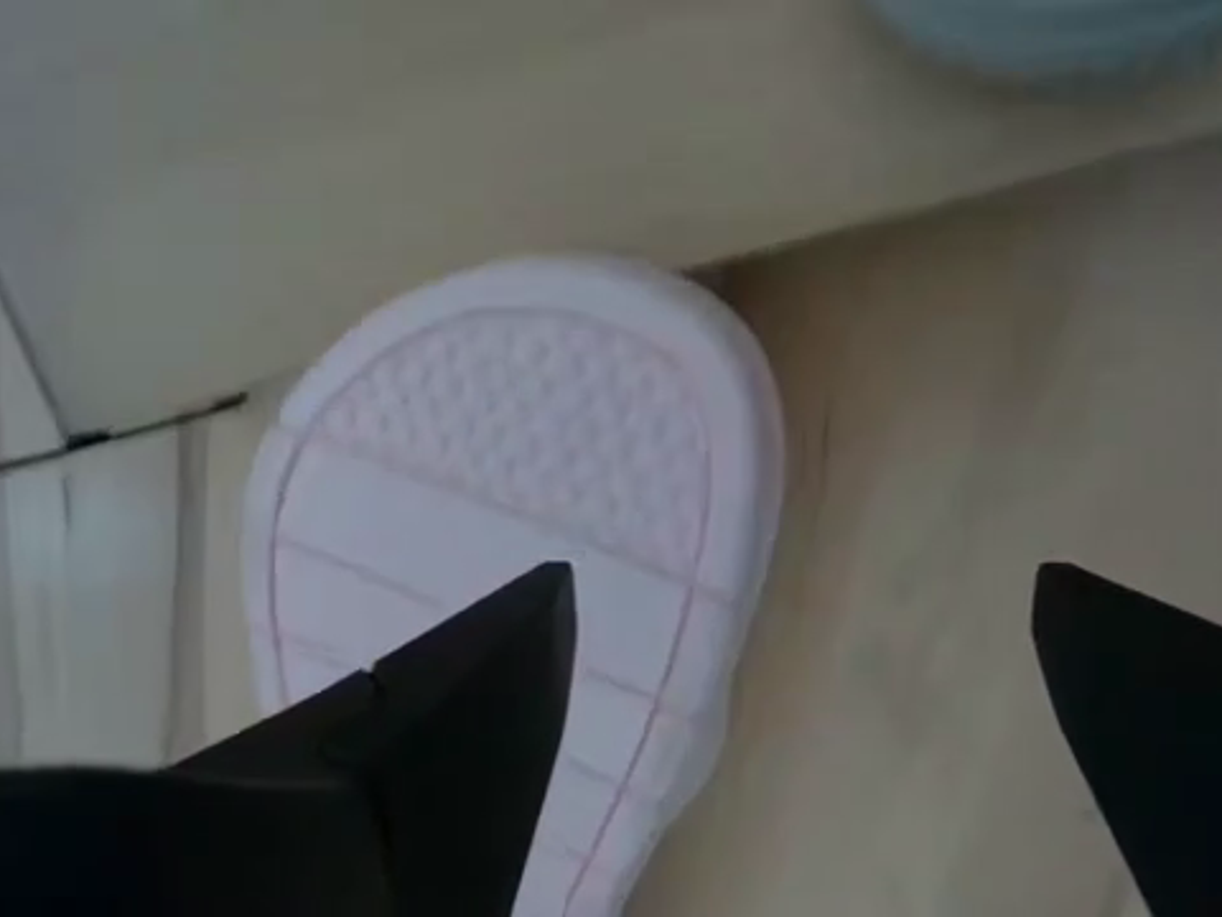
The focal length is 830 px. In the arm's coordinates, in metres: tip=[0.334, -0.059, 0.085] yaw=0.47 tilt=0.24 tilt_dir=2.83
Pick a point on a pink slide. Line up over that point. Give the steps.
Pink slide: pixel (528, 424)
Spot straight below the gripper: (842, 479)
Gap right in the image ≈ -0.048 m
Gap up in the image ≈ 0.021 m
Image right, in the arm's axes = (cos(yaw), sin(yaw)) = (cos(0.47), sin(0.47)) = (0.892, 0.453)
Image up, in the arm's axes = (-sin(yaw), cos(yaw)) = (-0.453, 0.892)
Move = gap right · image right + gap up · image up = -0.048 · (0.892, 0.453) + 0.021 · (-0.453, 0.892) = (-0.052, -0.003) m
Target = tip + move = (0.334, -0.059) + (-0.052, -0.003) = (0.282, -0.062) m
Length of the move = √((-0.052)² + (-0.003)²) = 0.052 m
Lined up before the move (within 0.02 m)? 0.052 ≥ 0.02, so no
